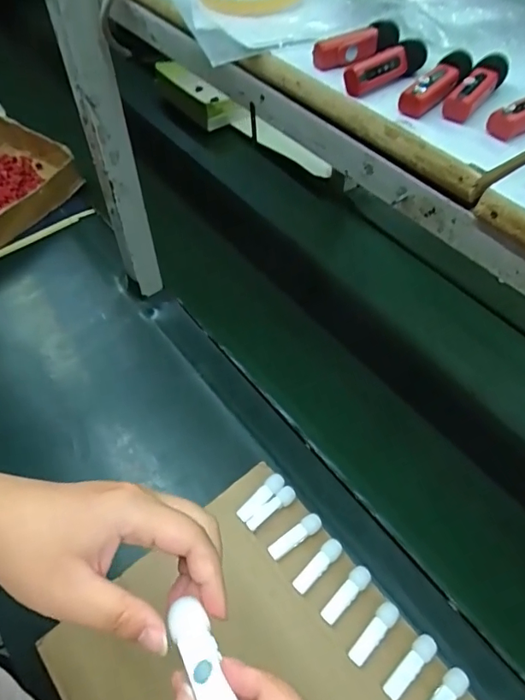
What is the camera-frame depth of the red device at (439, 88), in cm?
28.5
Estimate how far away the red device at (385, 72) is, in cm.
29.5
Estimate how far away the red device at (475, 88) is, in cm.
28.4
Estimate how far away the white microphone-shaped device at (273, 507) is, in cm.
54.2
